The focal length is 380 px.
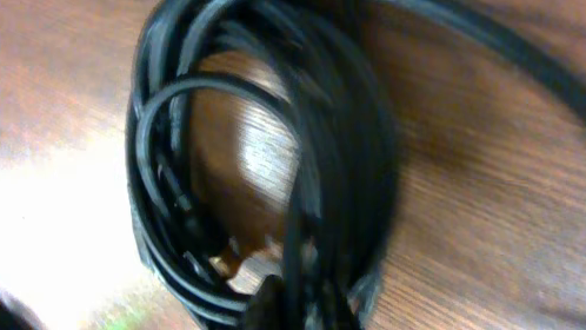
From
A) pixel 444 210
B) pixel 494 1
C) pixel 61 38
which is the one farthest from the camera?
pixel 61 38

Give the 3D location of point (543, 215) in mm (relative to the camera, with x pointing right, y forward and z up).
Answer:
(64, 95, -13)

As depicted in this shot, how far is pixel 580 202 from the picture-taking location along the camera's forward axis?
9.0 centimetres

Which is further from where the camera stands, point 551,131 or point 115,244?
point 115,244

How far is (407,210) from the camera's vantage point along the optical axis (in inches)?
4.54

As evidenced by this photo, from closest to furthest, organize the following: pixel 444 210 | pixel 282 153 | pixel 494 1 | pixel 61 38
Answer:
pixel 494 1
pixel 444 210
pixel 282 153
pixel 61 38

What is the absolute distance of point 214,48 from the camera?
0.13 meters

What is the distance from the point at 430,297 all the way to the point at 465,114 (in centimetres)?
5.8

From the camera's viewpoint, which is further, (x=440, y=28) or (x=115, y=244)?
(x=115, y=244)

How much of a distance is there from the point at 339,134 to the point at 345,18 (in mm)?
34

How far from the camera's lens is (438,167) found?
10.7 cm

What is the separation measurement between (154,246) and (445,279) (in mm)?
103

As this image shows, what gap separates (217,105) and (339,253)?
3.05 inches

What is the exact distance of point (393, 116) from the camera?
109 millimetres

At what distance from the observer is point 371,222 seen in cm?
11.0

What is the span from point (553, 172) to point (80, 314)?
30.9cm

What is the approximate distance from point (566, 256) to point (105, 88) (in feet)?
0.64

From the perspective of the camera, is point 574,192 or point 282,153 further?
point 282,153

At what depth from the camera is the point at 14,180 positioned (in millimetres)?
281

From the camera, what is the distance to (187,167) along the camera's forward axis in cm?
15.1

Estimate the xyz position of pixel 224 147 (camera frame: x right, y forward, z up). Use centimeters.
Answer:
(-2.7, 15.2, 0.7)

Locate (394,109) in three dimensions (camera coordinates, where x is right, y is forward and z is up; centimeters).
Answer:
(2.9, 10.9, 1.6)

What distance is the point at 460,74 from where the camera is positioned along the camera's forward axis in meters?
0.10
